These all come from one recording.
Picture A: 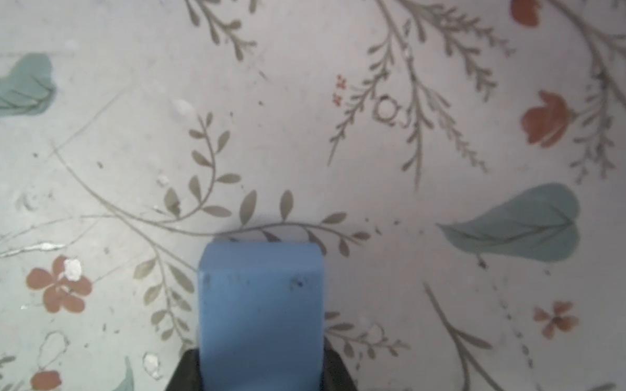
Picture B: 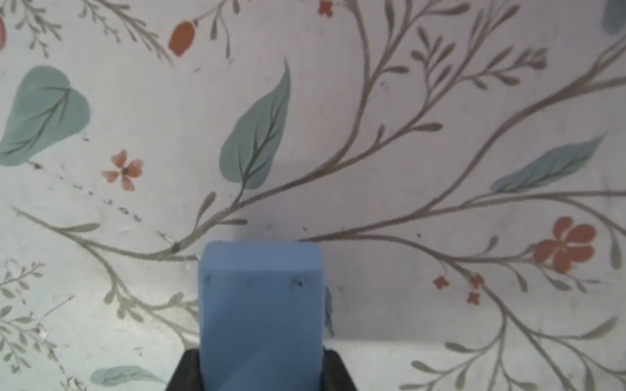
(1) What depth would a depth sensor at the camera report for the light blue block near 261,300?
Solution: around 7.8 cm
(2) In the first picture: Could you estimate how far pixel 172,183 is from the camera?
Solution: around 8.5 cm
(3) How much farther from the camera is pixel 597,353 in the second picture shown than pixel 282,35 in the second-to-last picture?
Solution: 4.2 cm
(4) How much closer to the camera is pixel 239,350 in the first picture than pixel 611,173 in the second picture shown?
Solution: 2.6 cm
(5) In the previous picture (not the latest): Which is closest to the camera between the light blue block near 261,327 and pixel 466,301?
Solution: the light blue block near 261,327
